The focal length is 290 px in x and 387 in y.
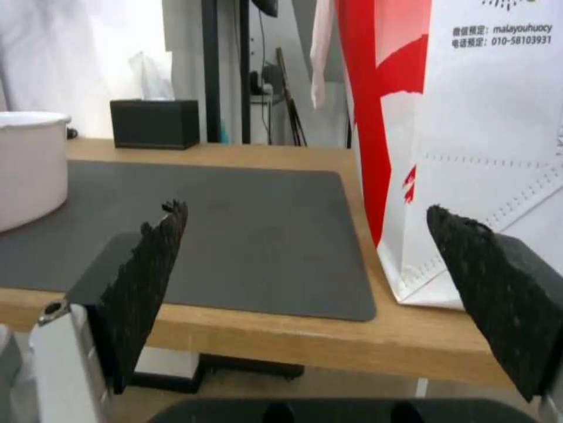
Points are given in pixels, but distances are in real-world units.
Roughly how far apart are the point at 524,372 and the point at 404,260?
0.162 meters

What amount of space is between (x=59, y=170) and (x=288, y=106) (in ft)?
8.047

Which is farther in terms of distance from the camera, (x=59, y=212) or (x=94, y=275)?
(x=59, y=212)

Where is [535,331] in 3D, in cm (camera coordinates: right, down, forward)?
(6.6, 2.3, 7.5)

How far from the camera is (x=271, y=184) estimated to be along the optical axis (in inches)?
21.81

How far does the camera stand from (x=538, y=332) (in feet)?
0.244

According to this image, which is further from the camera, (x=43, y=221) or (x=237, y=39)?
(x=237, y=39)

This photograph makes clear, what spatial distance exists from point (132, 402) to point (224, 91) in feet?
3.312

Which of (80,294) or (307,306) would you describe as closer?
(80,294)

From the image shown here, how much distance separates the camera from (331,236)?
374 mm

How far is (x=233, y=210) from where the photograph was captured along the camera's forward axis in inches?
17.36

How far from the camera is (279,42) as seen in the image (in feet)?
9.296

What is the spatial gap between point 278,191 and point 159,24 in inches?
23.62

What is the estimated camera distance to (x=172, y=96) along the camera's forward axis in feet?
2.598

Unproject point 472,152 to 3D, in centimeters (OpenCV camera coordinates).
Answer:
(13.7, -3.4, 20.6)

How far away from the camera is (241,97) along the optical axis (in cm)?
149.5

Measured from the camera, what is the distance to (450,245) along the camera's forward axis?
0.109 meters
